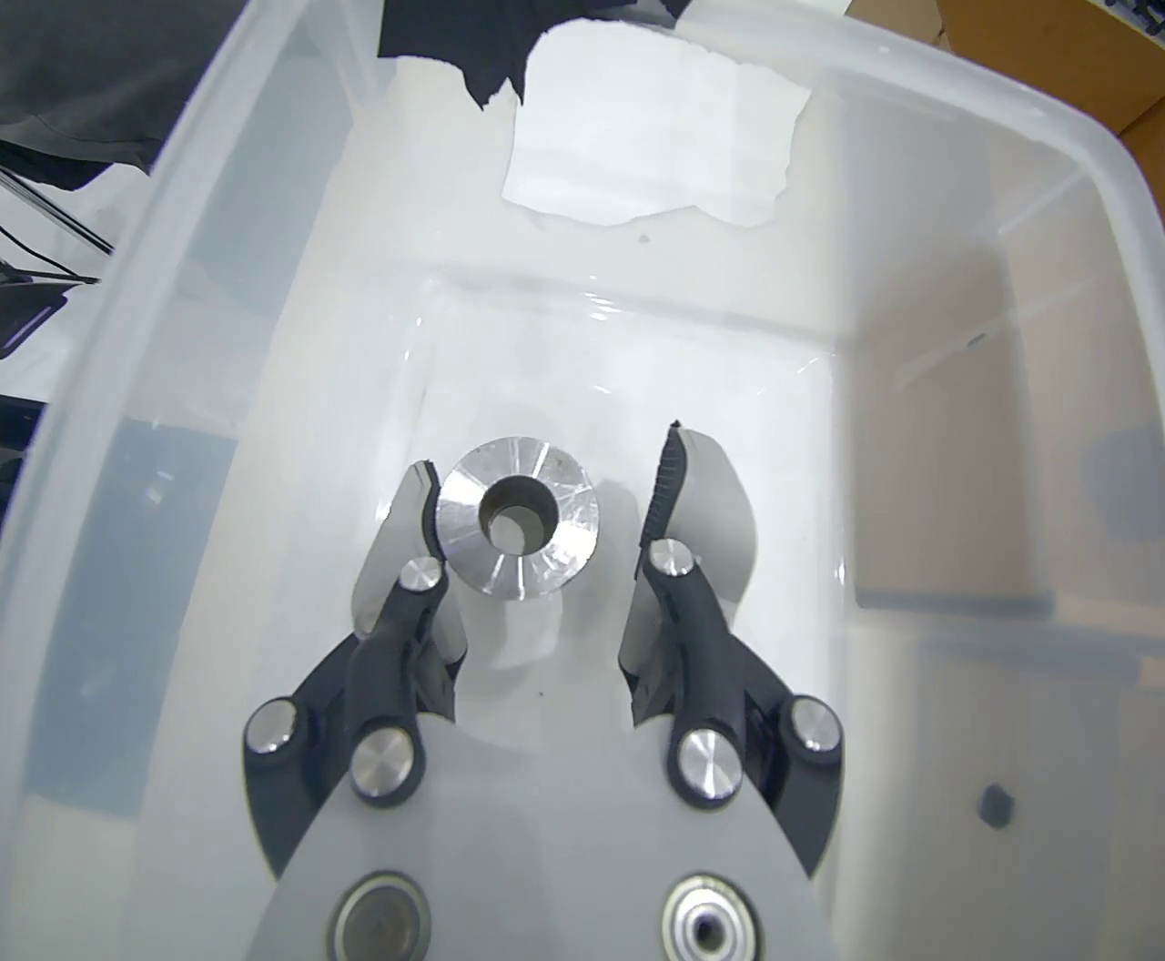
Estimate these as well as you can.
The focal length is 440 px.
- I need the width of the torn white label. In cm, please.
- 4.7 centimetres
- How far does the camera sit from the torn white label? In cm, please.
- 10.8 centimetres
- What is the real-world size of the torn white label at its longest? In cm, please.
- 7.1 centimetres
